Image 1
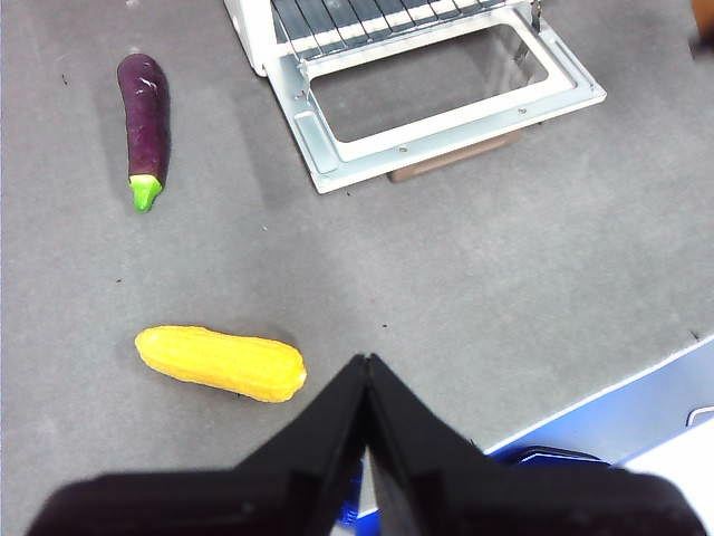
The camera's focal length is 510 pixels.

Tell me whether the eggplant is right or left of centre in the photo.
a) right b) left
b
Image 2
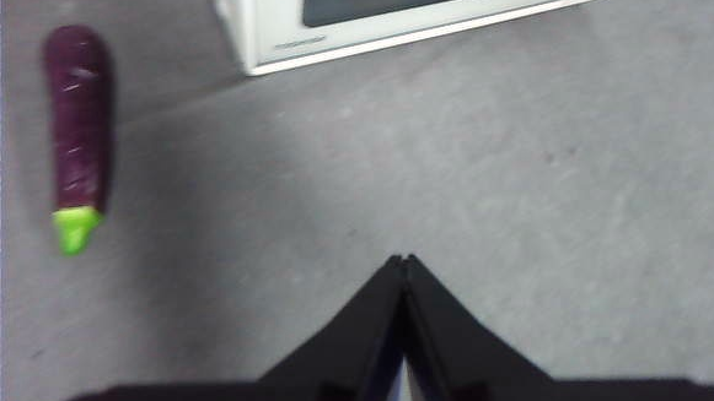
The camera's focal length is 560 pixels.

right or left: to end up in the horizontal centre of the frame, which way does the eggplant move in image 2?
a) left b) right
b
